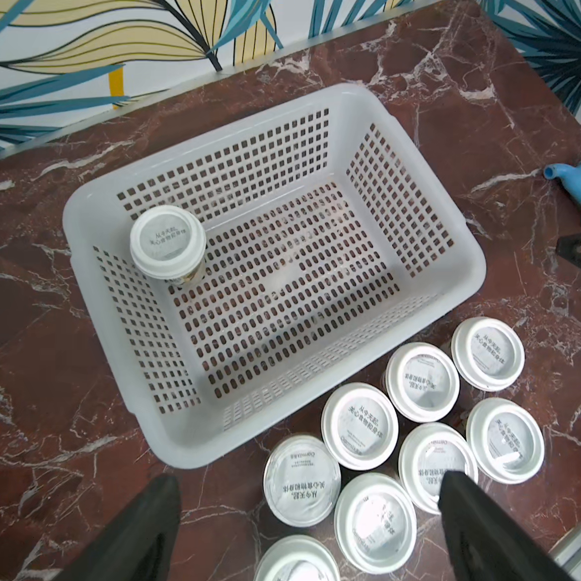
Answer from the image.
**To pick up the basket, how wide is it across (centimetres)?**
35.6 cm

